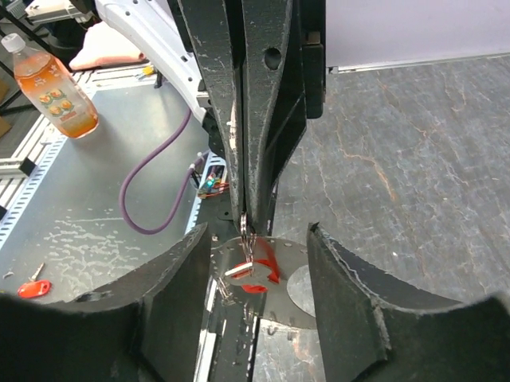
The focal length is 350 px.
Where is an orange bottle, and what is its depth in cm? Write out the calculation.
Pixel: (49, 87)
Edge pixels: (29, 100), (65, 69)
Span in the image = sqrt((65 - 29)**2 + (100 - 69)**2) = 48 px
Physical span ~ 8.5 cm
Distance from the camera = focal length * physical span / span in the image = 350 * 8.5 / 48 = 62.0 cm
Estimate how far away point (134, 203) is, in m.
0.57
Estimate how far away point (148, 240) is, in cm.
52.0
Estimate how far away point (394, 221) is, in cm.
44.9
